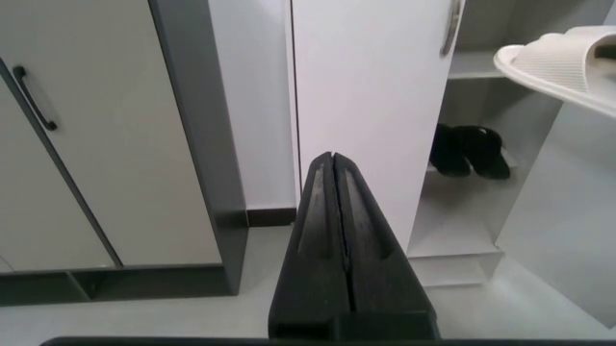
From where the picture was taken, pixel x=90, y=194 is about 22.7 in away.
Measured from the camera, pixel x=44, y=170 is 21.5 in away.
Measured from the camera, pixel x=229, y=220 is 28.7 in away.
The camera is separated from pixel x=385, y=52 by 17.2 in.
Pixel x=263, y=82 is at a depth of 28.2 in.
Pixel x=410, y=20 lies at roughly 16.3 in from the camera.
